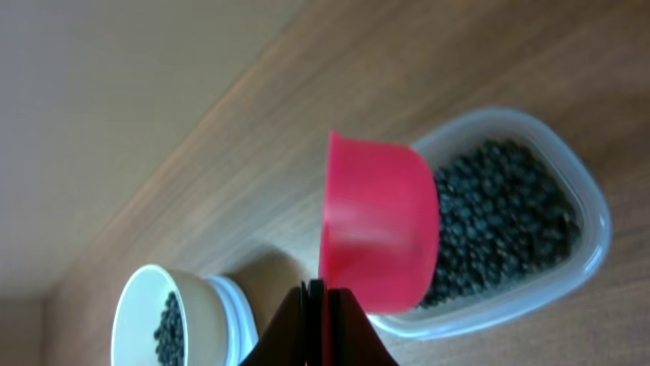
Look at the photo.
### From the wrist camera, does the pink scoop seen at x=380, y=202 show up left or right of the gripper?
right

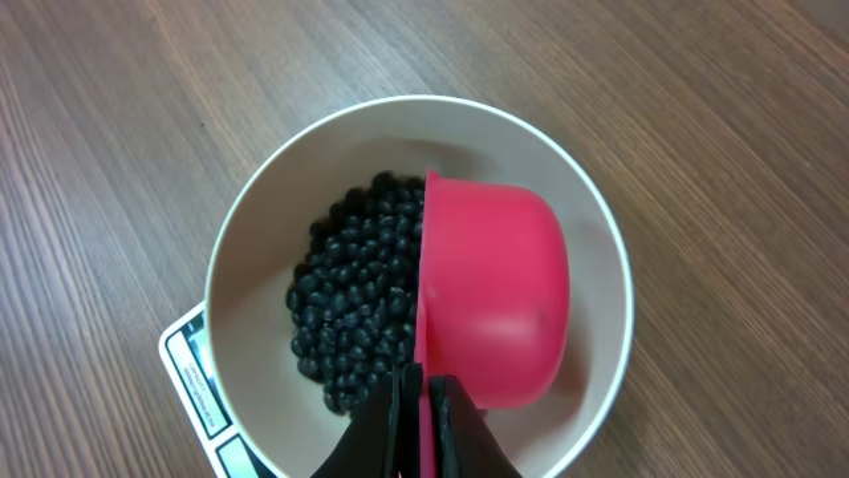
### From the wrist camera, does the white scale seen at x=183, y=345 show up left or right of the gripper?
left

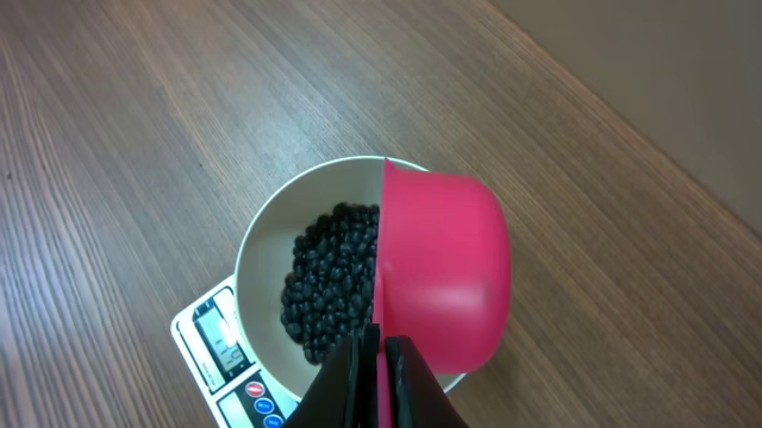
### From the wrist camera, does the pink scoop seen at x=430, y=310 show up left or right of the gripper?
right

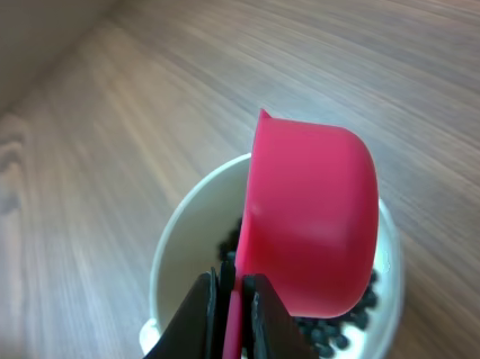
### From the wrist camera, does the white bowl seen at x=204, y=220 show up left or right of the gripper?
left

